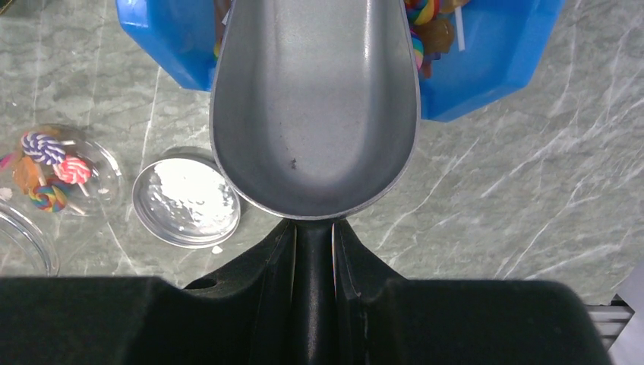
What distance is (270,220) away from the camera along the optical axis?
292 millimetres

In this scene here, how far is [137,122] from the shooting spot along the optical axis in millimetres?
243

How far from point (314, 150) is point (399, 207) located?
0.155 meters

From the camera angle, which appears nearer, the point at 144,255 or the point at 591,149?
the point at 591,149

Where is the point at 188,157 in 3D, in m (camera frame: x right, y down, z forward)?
(-0.110, -0.019, 0.259)

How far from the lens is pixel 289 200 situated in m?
0.141

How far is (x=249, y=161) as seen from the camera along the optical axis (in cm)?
14.2

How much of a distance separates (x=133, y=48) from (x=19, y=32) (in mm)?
70

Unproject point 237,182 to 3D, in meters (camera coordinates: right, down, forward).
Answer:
(-0.035, 0.001, 0.129)

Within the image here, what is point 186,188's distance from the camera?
0.272 m

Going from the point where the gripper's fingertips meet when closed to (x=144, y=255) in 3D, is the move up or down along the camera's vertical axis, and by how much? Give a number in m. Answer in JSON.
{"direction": "down", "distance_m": 0.050}

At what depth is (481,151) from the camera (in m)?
0.267

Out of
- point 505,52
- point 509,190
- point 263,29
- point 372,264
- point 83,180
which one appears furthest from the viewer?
point 509,190

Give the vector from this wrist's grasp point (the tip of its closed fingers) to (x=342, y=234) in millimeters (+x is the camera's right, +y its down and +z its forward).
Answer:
(11, -1, -39)

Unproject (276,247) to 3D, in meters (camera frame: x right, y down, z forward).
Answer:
(-0.016, 0.020, 0.102)

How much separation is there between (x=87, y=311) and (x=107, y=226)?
0.310m

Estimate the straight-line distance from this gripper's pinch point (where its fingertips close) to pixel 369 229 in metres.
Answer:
0.160

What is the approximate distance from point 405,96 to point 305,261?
0.275ft

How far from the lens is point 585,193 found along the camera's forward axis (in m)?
0.291

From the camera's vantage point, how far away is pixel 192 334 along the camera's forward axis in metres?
0.031

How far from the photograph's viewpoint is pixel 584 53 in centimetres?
23.2

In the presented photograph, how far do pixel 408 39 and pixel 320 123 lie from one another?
0.053 metres

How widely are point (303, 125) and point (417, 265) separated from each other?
0.224 meters

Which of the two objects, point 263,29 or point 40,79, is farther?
point 40,79

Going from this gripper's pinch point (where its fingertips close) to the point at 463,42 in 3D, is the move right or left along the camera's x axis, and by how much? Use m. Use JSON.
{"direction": "right", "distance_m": 0.072}

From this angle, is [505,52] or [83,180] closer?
[505,52]

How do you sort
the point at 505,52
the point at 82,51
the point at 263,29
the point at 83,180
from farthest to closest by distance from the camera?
the point at 83,180 > the point at 82,51 > the point at 263,29 > the point at 505,52
